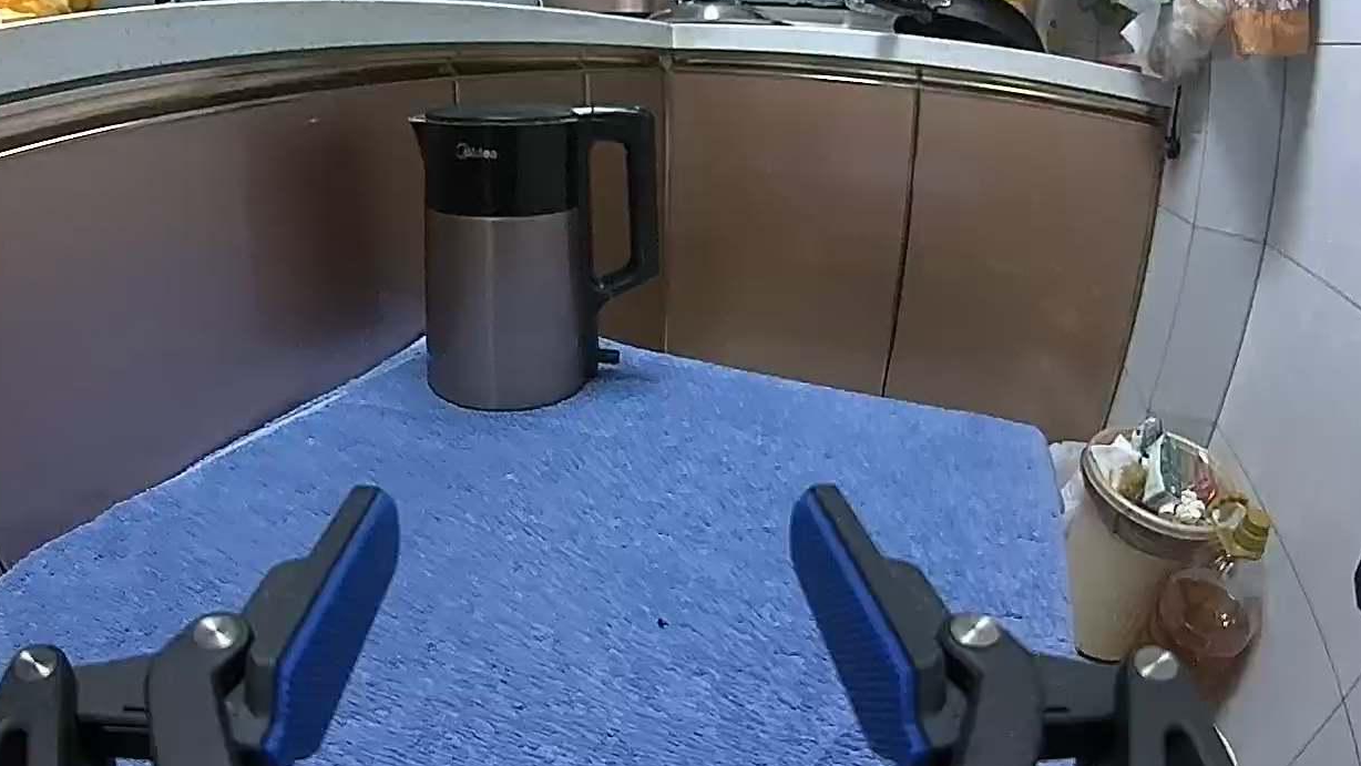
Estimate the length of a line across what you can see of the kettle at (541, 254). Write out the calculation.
Physical size ≈ 19.4 cm
Opposite edges: (424, 259), (658, 250)
Size in pixels = √((658 - 424)² + (259 - 250)²) = 234 px
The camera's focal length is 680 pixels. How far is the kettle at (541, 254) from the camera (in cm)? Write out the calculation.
Distance = focal length × physical size / size in pixels = 680 × 19.4 / 234 = 56.4 cm
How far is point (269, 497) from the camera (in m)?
0.430
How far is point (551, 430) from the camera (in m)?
0.524
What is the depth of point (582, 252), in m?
0.564
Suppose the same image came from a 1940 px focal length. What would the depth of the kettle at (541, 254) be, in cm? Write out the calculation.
Distance = focal length × physical size / size in pixels = 1940 × 19.4 / 234 = 160.8 cm
